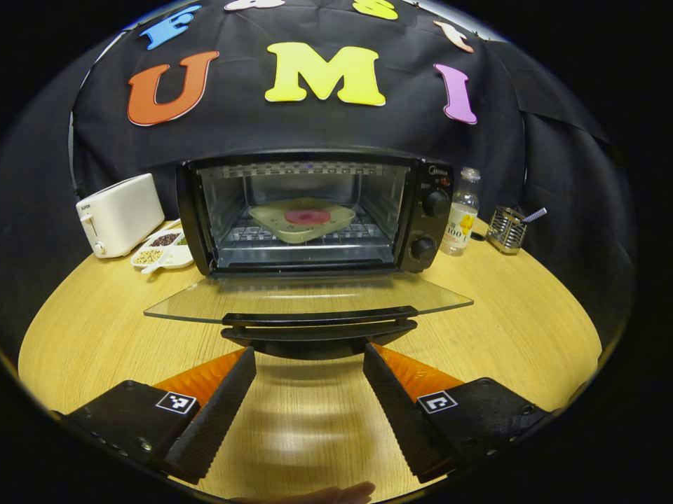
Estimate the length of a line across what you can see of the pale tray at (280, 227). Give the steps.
True span ≈ 14.1 cm
Edge pixels: (262, 225), (355, 214)
Span in the image = √((355 − 262)² + (225 − 214)²) = 94 px
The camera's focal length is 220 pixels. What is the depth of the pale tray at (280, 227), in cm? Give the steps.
Distance from the camera = focal length × true span / span in the image = 220 × 14.1 / 94 = 33.0 cm
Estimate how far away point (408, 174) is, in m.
0.218
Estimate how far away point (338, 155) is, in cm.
20.3
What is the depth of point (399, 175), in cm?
23.2
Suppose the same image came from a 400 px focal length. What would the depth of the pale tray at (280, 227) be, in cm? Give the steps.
Distance from the camera = focal length × true span / span in the image = 400 × 14.1 / 94 = 60.0 cm
